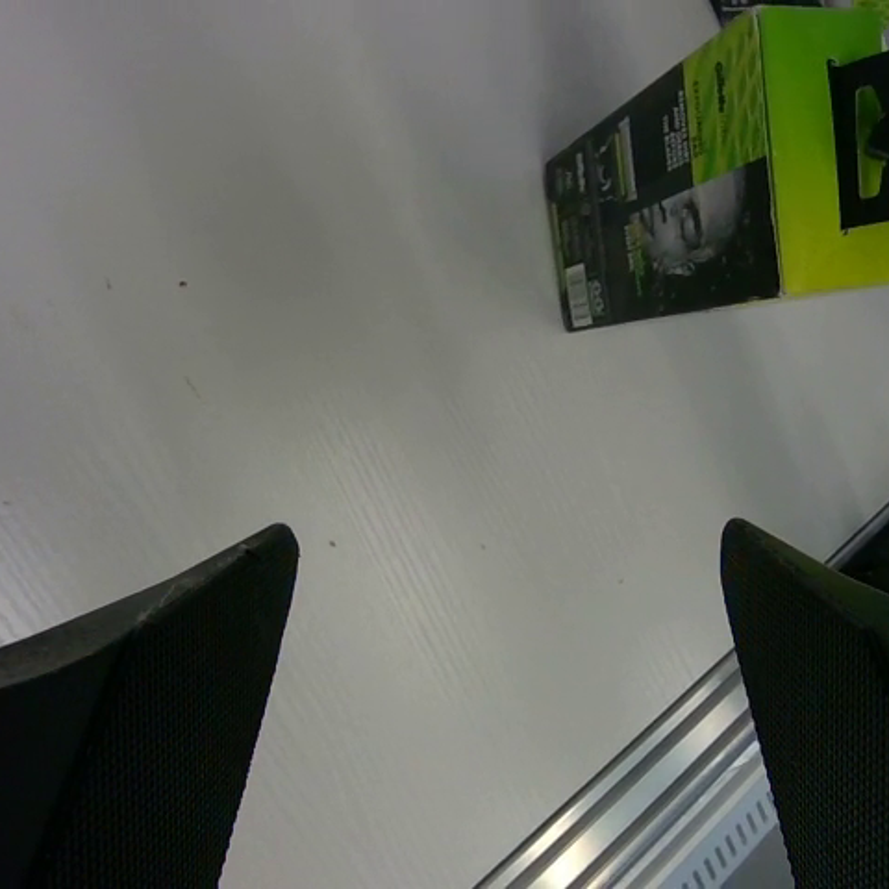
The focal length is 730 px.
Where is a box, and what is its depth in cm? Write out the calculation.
Pixel: (693, 202)
Endpoints: (704, 47), (743, 302)
Size in pixels = sqrt((743 - 704)**2 + (302 - 47)**2) = 258 px
Physical size ~ 9.3 cm
Distance = focal length * physical size / size in pixels = 730 * 9.3 / 258 = 26.3 cm
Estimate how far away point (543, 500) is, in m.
0.41
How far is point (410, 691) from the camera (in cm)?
37.4
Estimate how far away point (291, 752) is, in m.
0.34
